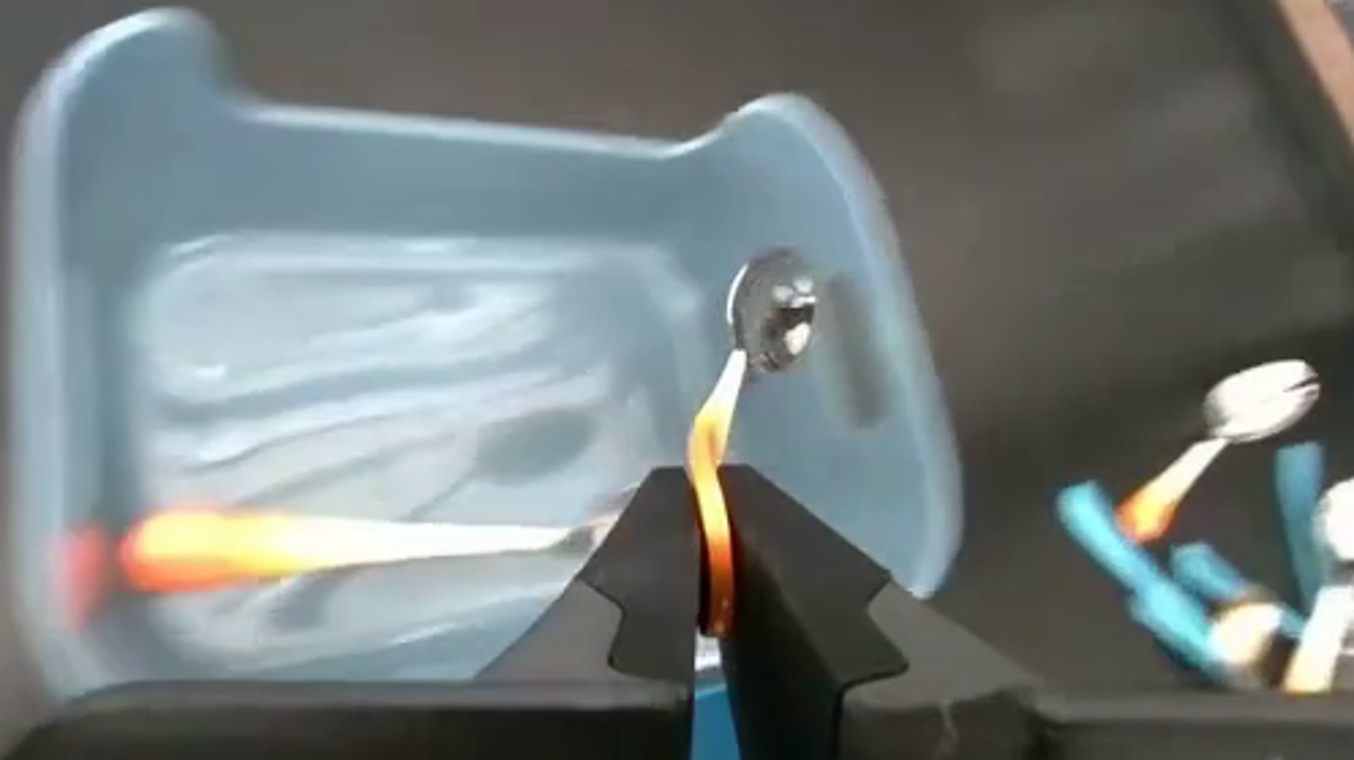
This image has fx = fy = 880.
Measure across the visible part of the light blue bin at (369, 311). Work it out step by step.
Real span ≈ 20.7 cm
Edge pixels: (16, 356), (917, 318)
Span in the image = √((917 - 16)² + (356 - 318)²) = 902 px
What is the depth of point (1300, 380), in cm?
48.4
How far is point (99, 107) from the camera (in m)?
0.169
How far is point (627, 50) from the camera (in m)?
0.332
